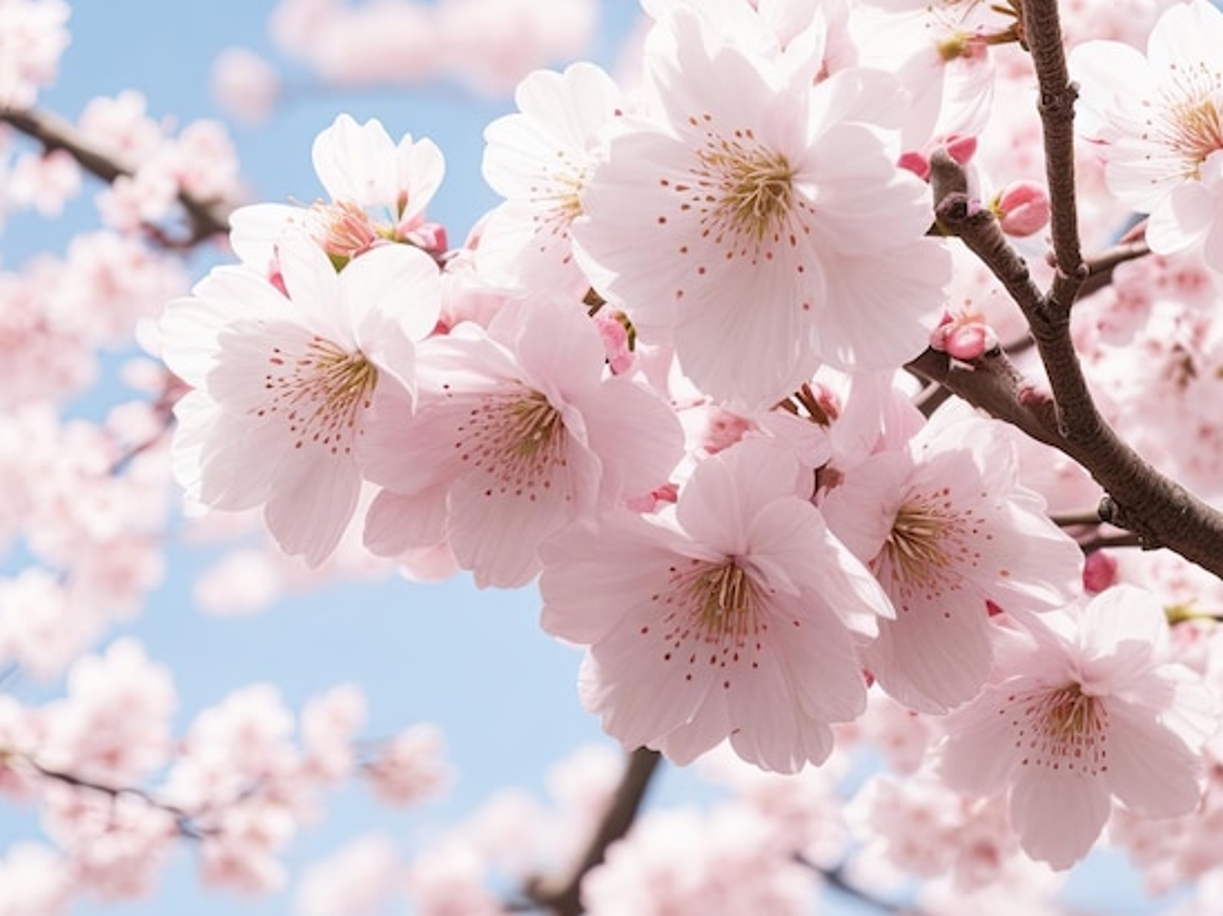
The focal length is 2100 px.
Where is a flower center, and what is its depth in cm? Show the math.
Position in the image: (321, 393)
Edges: (270, 368), (361, 411)
Size in the image = √((361 - 270)² + (411 - 368)²) = 101 px
Physical size ≈ 1.1 cm
Distance = focal length × physical size / size in the image = 2100 × 1.1 / 101 = 22.9 cm
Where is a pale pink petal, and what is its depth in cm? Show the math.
Position in the image: (1059, 814)
Edges: (1012, 792), (1097, 834)
Size in the image = √((1097 - 1012)² + (834 - 792)²) = 95 px
Physical size ≈ 1.1 cm
Distance = focal length × physical size / size in the image = 2100 × 1.1 / 95 = 24.3 cm
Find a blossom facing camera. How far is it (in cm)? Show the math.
Position in the image: (716, 614)
Edges: (542, 569), (858, 658)
Size in the image = √((858 - 542)² + (658 - 569)²) = 328 px
Physical size ≈ 3.5 cm
Distance = focal length × physical size / size in the image = 2100 × 3.5 / 328 = 22.4 cm
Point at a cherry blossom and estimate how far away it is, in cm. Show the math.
Position in the image: (760, 221)
Edges: (649, 52), (894, 364)
Size in the image = √((894 - 649)² + (364 - 52)²) = 397 px
Physical size ≈ 3.9 cm
Distance = focal length × physical size / size in the image = 2100 × 3.9 / 397 = 20.6 cm
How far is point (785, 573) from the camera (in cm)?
21.3
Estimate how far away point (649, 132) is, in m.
0.203
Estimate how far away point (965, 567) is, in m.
0.227
